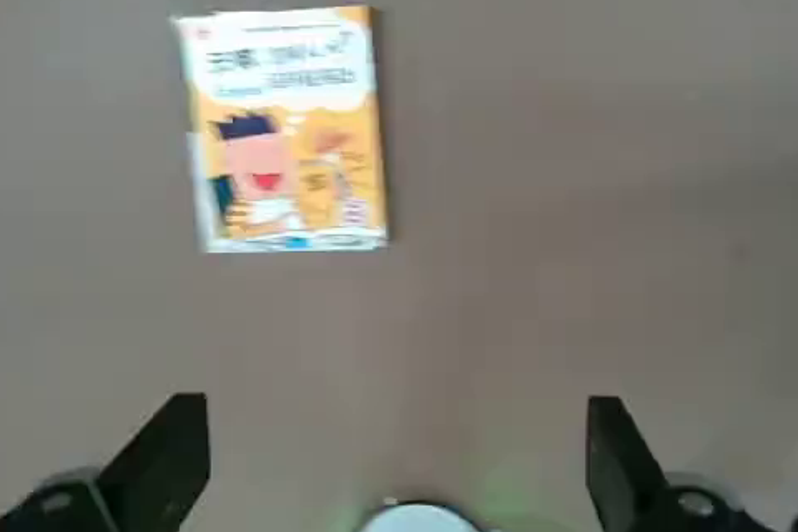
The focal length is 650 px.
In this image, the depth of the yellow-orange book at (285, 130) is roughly 62.7 centimetres.
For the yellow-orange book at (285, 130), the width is 18.7 centimetres.
